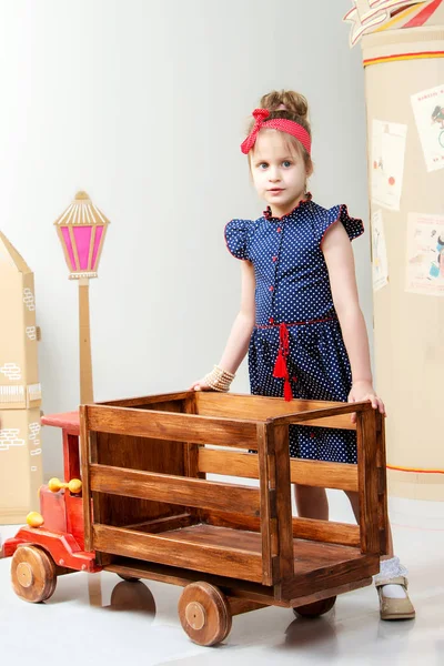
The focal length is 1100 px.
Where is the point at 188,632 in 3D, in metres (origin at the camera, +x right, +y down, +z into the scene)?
(-0.06, 0.54, 1.99)

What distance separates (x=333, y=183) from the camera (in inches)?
149

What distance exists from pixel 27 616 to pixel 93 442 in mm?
383

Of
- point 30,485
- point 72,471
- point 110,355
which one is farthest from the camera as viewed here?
point 110,355

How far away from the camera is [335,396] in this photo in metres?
2.26

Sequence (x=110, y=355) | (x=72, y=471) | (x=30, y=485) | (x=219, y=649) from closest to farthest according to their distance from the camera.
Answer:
(x=219, y=649)
(x=72, y=471)
(x=30, y=485)
(x=110, y=355)

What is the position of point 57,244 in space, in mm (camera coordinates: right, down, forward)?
(-508, -272, 3391)

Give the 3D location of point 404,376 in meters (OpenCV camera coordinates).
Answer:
(0.53, 0.13, 3.17)

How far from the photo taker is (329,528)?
2143 millimetres

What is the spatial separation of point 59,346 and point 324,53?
134 cm

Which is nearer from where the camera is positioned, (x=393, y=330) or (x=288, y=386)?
(x=288, y=386)

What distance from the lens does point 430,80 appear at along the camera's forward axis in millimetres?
3061

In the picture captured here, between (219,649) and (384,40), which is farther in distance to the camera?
(384,40)

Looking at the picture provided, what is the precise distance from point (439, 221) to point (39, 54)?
51.2 inches

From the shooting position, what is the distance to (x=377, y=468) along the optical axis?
207 centimetres

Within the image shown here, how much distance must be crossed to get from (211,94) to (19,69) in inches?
24.8

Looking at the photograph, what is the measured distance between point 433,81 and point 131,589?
5.35ft

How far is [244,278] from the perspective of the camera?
2400mm

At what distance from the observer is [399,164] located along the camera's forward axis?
3.13 m

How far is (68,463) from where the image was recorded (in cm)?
233

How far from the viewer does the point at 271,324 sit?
7.47 feet

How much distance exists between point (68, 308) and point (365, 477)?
63.5 inches
